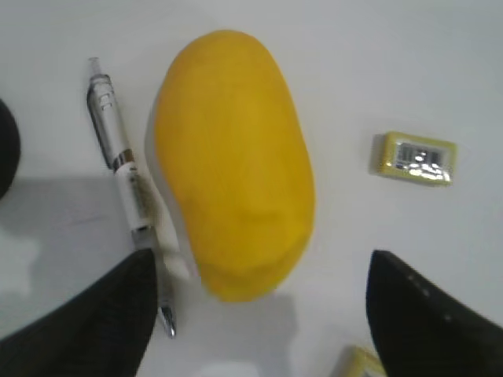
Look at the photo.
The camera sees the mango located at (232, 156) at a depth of 0.153 m.
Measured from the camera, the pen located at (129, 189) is 0.192 m away.
